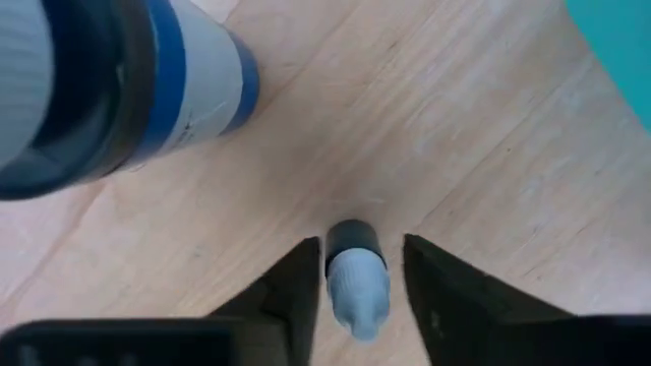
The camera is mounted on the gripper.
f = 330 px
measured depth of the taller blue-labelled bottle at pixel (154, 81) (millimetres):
51
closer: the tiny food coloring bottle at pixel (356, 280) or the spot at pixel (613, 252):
tiny food coloring bottle at pixel (356, 280)
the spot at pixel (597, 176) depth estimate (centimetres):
12
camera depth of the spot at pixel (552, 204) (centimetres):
12
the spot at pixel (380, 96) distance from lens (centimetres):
11
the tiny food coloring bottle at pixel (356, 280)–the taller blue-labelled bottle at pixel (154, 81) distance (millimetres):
64
